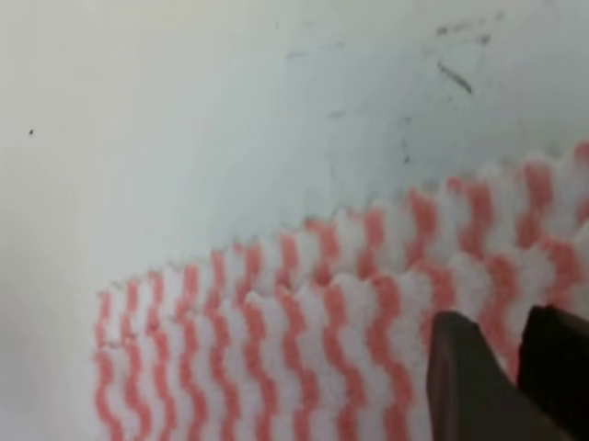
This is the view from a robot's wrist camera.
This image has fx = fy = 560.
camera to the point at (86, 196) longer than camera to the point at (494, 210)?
yep
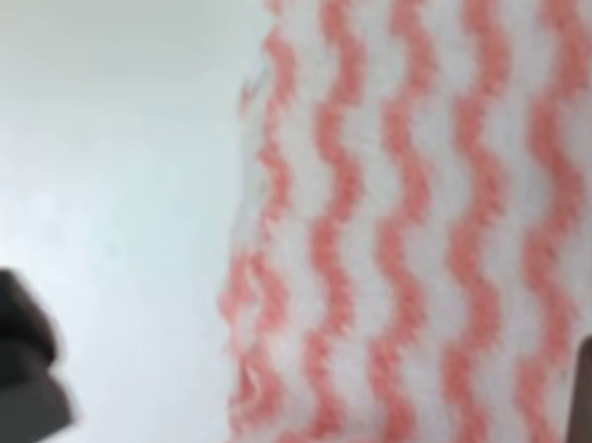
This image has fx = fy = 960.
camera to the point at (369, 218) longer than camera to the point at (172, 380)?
nope
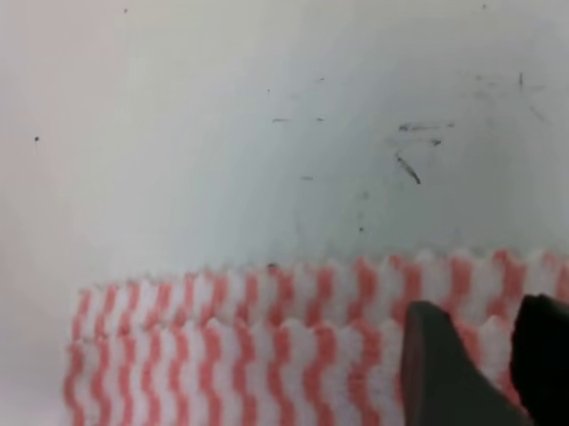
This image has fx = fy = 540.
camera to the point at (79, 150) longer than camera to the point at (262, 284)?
yep
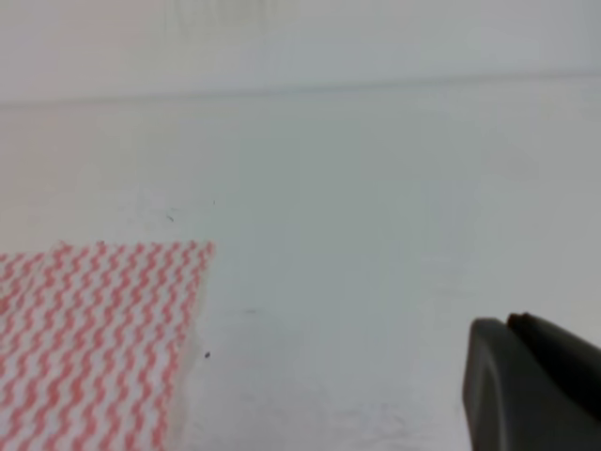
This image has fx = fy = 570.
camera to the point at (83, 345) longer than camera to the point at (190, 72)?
nope
